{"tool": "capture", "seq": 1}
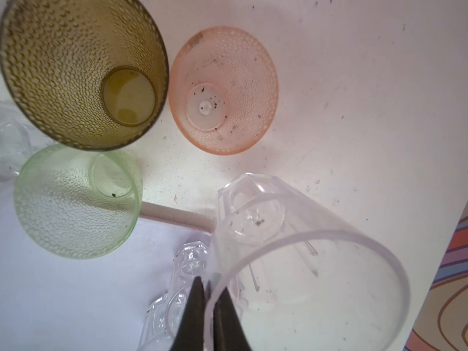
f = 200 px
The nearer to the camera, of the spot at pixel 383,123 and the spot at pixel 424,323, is the spot at pixel 383,123.
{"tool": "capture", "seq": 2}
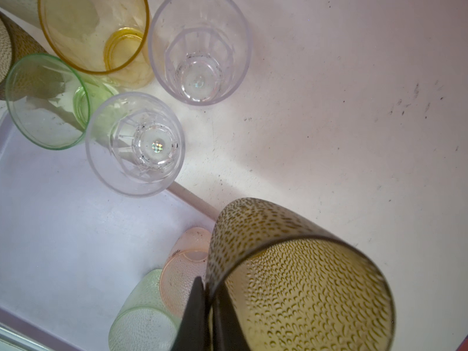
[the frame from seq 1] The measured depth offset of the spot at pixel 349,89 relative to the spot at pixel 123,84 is 3.1 in.
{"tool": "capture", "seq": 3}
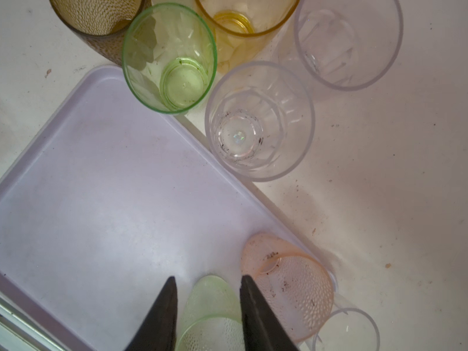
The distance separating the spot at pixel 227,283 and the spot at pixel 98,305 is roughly 6.2 in.
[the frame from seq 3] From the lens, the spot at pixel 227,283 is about 9.5 in away.
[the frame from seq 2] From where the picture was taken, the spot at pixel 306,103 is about 10.7 in away.
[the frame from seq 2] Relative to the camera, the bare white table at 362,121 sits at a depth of 11.5 in.
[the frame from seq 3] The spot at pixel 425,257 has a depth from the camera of 11.8 in.
